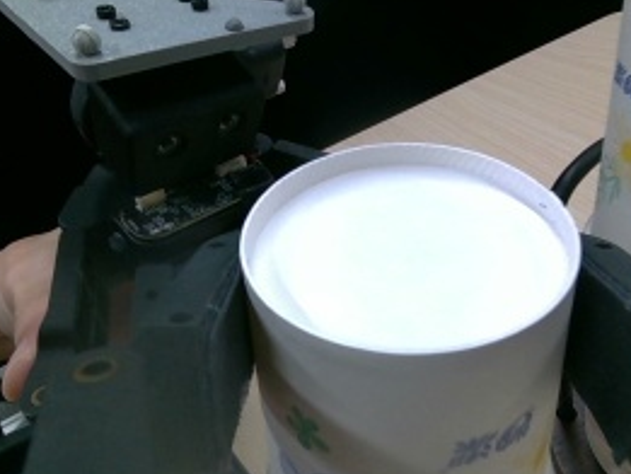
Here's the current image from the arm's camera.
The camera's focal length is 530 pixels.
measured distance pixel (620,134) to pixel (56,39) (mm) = 138
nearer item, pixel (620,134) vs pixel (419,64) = pixel (620,134)
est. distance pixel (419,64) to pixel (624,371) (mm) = 902
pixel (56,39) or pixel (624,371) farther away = pixel (56,39)
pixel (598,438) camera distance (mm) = 196
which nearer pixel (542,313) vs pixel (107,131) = pixel (542,313)
